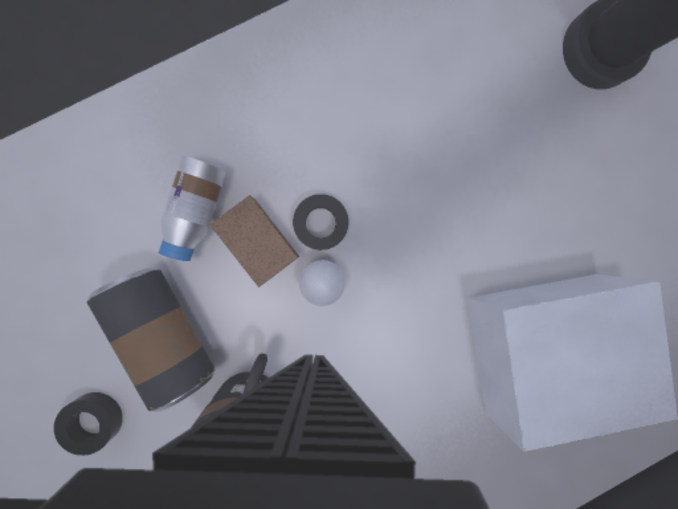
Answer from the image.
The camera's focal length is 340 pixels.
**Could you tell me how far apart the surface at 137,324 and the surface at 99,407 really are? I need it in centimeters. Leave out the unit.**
12

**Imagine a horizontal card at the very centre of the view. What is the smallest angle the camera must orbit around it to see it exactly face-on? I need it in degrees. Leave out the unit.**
4

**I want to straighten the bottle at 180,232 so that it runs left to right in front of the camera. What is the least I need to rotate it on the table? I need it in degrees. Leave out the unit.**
72

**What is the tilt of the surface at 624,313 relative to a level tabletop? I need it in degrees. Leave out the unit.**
0

